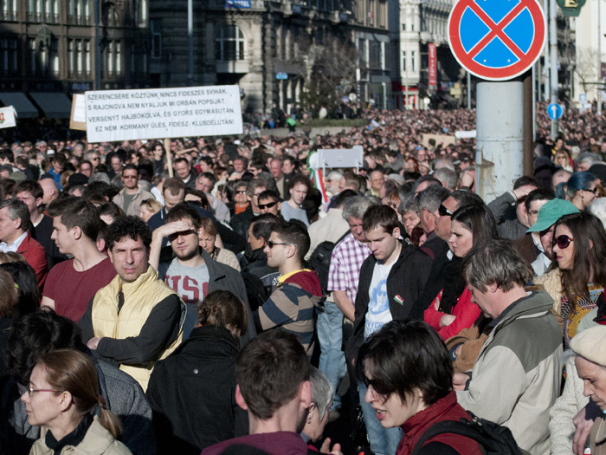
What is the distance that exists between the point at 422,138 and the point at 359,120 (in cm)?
3254

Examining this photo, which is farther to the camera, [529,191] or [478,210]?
[529,191]

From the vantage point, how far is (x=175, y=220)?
720 centimetres

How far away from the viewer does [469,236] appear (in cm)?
644

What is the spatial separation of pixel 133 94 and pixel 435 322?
1024 cm

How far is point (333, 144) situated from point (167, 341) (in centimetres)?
2088

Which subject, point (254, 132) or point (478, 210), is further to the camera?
point (254, 132)

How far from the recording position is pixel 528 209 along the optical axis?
27.2 ft

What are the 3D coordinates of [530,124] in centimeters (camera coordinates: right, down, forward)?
(178, -81, 894)

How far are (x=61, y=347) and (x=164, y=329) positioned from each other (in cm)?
102

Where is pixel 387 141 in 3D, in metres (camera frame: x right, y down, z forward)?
(2.37, -2.41, 32.07)

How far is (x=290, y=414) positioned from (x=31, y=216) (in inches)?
274

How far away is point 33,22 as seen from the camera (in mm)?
67468

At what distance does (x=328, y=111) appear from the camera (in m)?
74.1

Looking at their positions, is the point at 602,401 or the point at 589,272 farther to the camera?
the point at 589,272

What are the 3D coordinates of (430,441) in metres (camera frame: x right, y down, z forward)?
(0.40, 0.66, 3.53)

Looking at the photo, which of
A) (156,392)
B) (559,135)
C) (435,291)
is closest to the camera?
(156,392)

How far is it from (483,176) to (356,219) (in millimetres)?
1087

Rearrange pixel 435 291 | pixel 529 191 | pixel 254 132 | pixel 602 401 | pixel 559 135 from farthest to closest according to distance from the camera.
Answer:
pixel 254 132 > pixel 559 135 > pixel 529 191 > pixel 435 291 > pixel 602 401

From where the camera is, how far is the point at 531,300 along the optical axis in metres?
4.73

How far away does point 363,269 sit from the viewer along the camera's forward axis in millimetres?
7431

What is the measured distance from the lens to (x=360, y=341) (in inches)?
287

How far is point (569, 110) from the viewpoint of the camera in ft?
257
